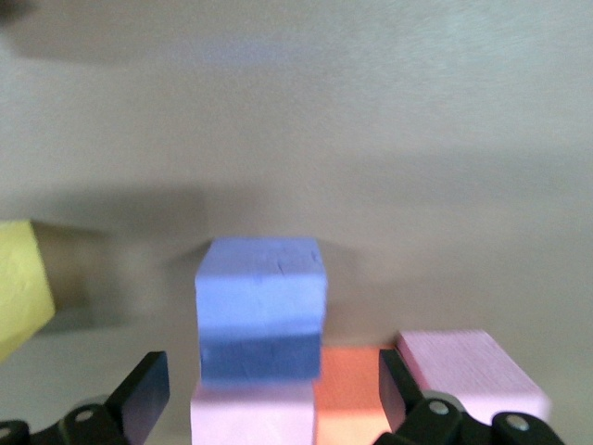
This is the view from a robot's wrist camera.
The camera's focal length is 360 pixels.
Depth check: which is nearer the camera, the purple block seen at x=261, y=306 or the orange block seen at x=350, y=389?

The purple block

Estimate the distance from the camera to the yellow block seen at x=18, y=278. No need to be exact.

Approx. 19 cm

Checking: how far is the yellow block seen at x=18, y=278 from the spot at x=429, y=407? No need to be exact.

Approx. 21 cm

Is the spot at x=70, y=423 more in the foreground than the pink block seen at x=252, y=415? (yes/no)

Yes

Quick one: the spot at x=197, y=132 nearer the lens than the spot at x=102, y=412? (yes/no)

No

